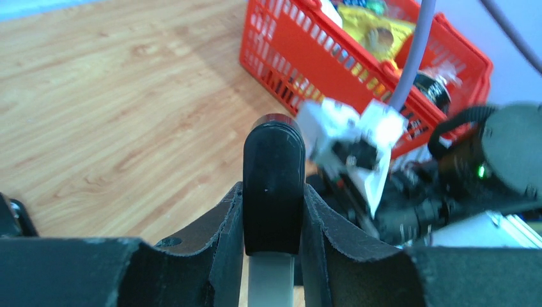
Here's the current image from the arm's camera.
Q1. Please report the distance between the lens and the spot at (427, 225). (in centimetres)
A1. The camera is 20.6 cm from the spot at (427, 225).

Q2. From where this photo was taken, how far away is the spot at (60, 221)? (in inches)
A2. I'd say 14.4 in.

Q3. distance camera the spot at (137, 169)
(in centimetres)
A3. Looks like 43.7 cm.

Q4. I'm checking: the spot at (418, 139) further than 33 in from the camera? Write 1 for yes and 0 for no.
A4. 0

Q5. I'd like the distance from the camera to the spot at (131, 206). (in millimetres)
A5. It's about 408 mm away.

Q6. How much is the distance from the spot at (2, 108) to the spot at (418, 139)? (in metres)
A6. Best guess: 0.641 m.

